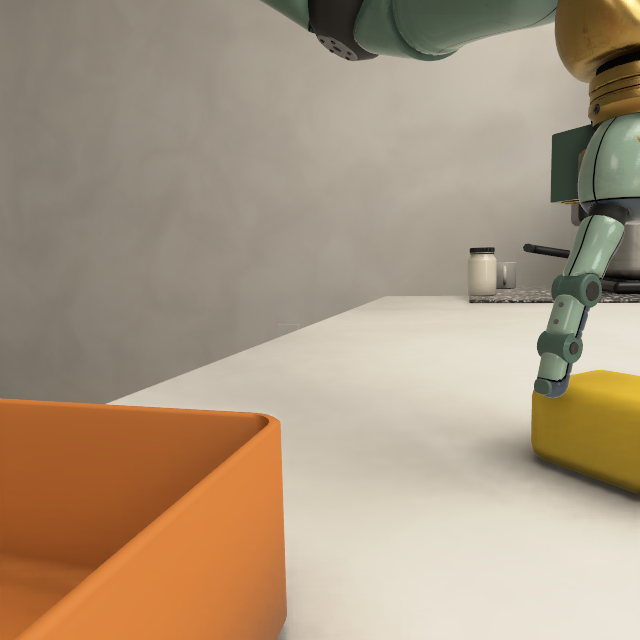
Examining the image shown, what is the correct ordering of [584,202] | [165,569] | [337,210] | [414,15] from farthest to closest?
1. [337,210]
2. [414,15]
3. [584,202]
4. [165,569]

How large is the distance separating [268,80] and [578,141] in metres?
2.34

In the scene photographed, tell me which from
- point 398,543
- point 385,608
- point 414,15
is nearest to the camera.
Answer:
point 385,608

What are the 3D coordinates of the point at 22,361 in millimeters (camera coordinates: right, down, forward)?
(-1693, 236, 2897)

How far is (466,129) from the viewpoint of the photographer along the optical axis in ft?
6.86

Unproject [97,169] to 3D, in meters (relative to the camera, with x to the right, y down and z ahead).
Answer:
(-1.144, -0.774, 2.618)

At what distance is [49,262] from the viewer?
276.8 centimetres

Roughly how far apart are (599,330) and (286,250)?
71.54 inches

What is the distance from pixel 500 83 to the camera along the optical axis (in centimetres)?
203.6

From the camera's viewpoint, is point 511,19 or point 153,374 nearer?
point 511,19

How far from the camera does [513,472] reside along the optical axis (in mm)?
224

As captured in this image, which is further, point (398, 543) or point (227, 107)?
point (227, 107)

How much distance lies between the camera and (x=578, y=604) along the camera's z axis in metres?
0.14

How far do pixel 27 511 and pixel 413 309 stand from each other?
92.9 cm

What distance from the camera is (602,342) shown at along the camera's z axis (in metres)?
0.57

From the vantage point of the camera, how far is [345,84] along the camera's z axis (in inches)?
87.06

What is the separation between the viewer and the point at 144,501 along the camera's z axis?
0.14m

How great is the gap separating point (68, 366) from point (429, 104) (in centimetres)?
228.0

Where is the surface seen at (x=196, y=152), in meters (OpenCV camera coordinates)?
(-0.594, -0.805, 2.448)

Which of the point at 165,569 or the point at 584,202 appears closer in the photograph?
the point at 165,569

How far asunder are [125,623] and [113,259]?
2.81 metres

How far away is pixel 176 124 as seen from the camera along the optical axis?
2463 millimetres

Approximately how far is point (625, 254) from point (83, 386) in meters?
2.62
